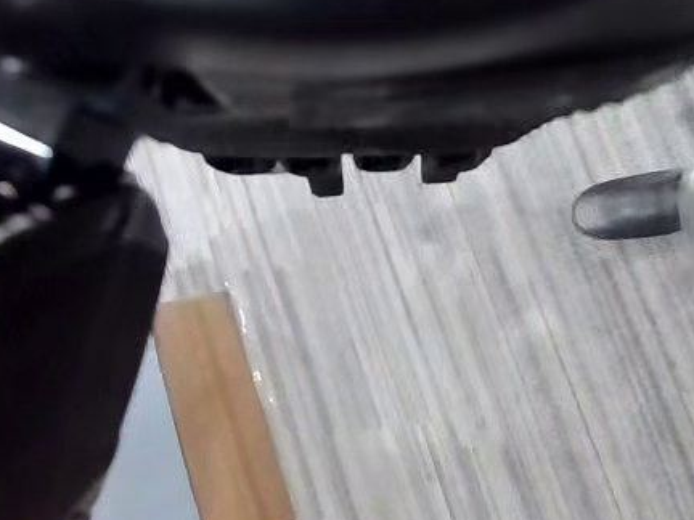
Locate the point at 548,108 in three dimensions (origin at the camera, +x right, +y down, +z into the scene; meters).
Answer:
(0.026, -0.019, 0.066)

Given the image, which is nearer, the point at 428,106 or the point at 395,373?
the point at 428,106

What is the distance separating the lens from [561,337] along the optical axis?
0.65 meters

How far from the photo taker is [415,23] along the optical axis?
0.05 m

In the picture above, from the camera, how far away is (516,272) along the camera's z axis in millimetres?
664

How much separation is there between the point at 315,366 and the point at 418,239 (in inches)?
11.35

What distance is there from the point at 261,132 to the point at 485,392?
2.282 ft

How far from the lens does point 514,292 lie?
2.187ft

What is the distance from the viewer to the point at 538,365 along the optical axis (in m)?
0.66

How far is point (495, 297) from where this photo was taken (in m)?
0.68

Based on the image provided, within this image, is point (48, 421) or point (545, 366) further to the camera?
point (545, 366)

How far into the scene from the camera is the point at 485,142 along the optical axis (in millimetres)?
74

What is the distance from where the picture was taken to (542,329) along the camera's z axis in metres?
0.66

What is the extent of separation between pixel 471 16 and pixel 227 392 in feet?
2.94

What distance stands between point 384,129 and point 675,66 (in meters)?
0.04

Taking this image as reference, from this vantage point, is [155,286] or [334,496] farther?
[334,496]

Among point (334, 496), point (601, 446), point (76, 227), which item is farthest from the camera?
point (334, 496)

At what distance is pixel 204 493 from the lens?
2.579 feet

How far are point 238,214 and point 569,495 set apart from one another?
0.67 metres

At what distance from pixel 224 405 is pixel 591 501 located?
577 millimetres

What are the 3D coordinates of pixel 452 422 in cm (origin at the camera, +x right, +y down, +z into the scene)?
(15.3, 24.0, 72.5)

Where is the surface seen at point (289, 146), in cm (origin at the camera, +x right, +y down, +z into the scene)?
(-0.9, -1.7, 7.3)

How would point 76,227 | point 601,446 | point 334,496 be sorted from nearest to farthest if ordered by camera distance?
point 76,227, point 601,446, point 334,496
